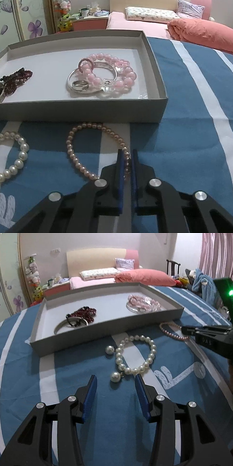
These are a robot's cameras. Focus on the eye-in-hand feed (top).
<question>Farther one, the point at (179,56) or the grey tray seen at (60,113)?</question>
<answer>That would be the point at (179,56).</answer>
<question>camera to the blue striped cloth seen at (188,130) distance pls</question>
<answer>Roughly 14.8 cm from the viewpoint.</answer>
<question>Say which is more distant from the camera: the point at (106,87) or the point at (57,134).</question>
<answer>The point at (106,87) is the more distant one.</answer>
<question>farther from camera: the point at (189,201) or the point at (92,66)?</question>
<answer>Looks like the point at (92,66).</answer>
<question>So which is further, the point at (111,68) or the point at (130,141)?</question>
<answer>The point at (111,68) is the more distant one.</answer>
<question>For the log: distance between the grey tray seen at (60,113) and the blue striped cloth seen at (188,130)?</question>
<answer>Somewhere around 13.5 cm.</answer>
